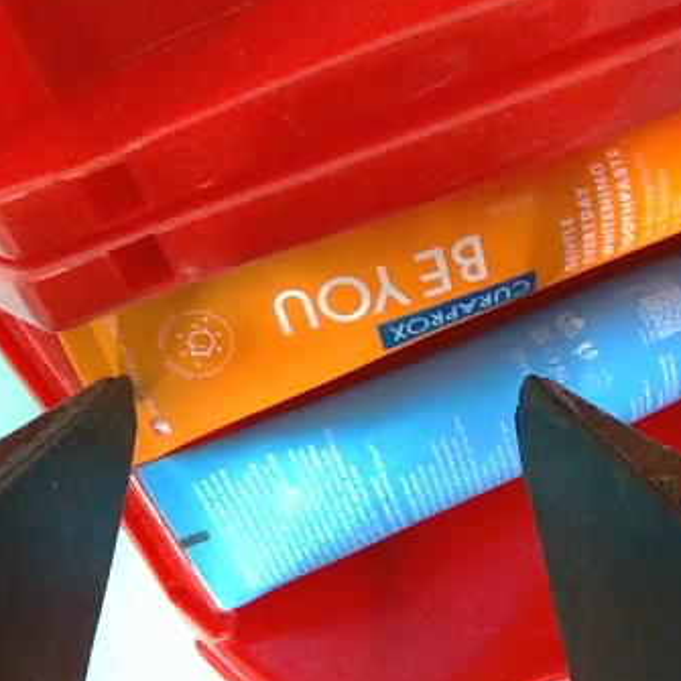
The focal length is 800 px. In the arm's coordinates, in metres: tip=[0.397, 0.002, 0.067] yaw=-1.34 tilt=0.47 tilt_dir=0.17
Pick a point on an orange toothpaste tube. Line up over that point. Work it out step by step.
Orange toothpaste tube: pixel (224, 348)
Spot straight below the gripper: (323, 371)
Offset right in the picture ≈ -0.018 m
Offset up in the picture ≈ 0.007 m
Picture right, in the arm's axes = (cos(yaw), sin(yaw)) = (cos(-1.34), sin(-1.34)) = (0.229, -0.973)
Picture up, in the arm's axes = (-sin(yaw), cos(yaw)) = (0.973, 0.229)
Move = offset right × picture right + offset up × picture up = -0.018 × (0.229, -0.973) + 0.007 × (0.973, 0.229) = (0.003, 0.019) m
Target = tip + move = (0.397, 0.002) + (0.003, 0.019) = (0.400, 0.021) m
Distance to move = √(0.003² + 0.019²) = 0.019 m
Lined up before the move (within 0.02 m)? 0.019 < 0.02, so yes
